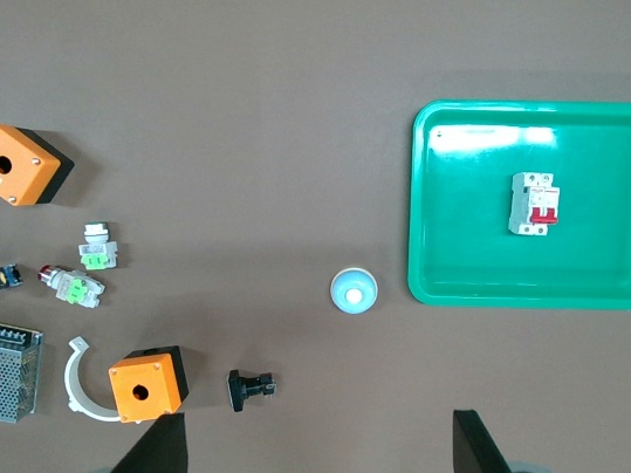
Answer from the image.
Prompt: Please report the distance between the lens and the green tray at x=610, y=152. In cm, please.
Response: about 59.1 centimeters

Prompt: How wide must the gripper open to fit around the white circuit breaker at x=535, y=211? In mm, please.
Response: about 57 millimeters

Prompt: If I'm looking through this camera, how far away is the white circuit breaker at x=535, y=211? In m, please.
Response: about 0.538 meters

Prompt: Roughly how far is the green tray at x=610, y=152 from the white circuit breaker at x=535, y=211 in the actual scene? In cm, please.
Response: about 15.7 centimeters

